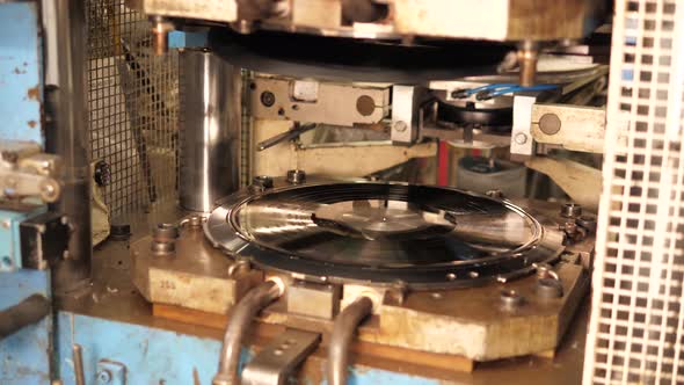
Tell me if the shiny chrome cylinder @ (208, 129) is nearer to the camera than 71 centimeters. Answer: no
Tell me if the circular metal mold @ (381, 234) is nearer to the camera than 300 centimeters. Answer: yes
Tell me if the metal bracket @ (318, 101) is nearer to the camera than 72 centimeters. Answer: no
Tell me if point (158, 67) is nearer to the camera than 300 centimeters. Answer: yes
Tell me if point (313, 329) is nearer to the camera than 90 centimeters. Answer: no
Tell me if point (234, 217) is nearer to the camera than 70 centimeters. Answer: no
